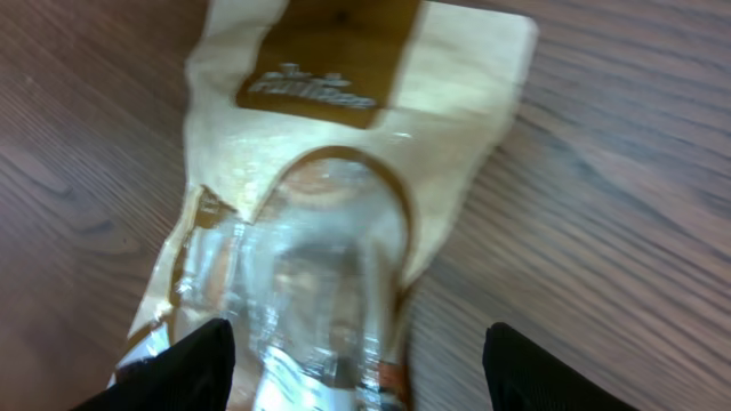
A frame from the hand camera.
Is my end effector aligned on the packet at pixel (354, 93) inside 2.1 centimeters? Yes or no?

no

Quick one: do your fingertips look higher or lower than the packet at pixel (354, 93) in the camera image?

lower

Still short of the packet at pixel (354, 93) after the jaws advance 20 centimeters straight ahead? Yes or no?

no

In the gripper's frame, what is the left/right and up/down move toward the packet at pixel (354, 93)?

left by 0.3 centimeters / up by 5.0 centimeters

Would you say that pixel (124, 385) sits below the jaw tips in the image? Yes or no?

yes

